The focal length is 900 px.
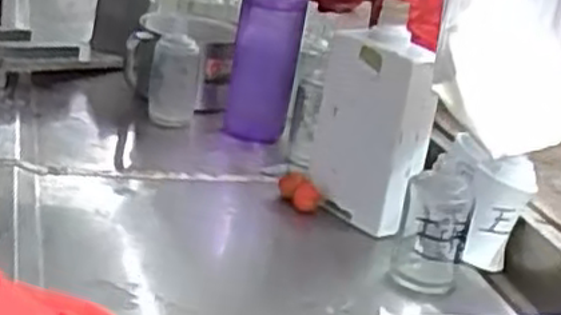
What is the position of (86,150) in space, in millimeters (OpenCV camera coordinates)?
(-210, -8, 960)

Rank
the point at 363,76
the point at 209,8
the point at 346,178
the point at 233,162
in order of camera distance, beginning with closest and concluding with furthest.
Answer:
1. the point at 363,76
2. the point at 346,178
3. the point at 233,162
4. the point at 209,8

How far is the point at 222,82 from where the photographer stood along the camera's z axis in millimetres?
1090

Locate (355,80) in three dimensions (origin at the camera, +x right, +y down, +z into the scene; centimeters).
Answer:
(6.8, -6.9, 81.1)

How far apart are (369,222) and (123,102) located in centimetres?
37.9

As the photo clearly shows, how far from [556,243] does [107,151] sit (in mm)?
456

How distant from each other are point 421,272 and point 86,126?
0.439 metres

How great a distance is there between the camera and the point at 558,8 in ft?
2.028

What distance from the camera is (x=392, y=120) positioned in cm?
79.4

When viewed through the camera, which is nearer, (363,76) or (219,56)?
(363,76)

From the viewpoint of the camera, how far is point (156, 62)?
40.81 inches

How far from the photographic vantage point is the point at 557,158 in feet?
3.329

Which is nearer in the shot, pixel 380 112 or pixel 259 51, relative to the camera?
pixel 380 112

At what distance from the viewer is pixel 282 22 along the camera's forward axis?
100.2cm

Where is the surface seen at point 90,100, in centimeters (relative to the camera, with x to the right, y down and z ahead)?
(-23.2, -6.9, 108.6)

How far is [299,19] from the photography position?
39.53 inches

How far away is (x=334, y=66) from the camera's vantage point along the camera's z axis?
0.837 m

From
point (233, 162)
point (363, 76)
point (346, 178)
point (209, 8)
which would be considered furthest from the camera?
point (209, 8)

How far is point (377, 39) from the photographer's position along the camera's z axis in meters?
0.806

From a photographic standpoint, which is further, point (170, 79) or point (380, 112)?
point (170, 79)

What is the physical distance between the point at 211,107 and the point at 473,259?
1.364ft

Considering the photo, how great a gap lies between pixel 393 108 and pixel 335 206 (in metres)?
0.115

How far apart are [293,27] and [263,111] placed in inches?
4.65
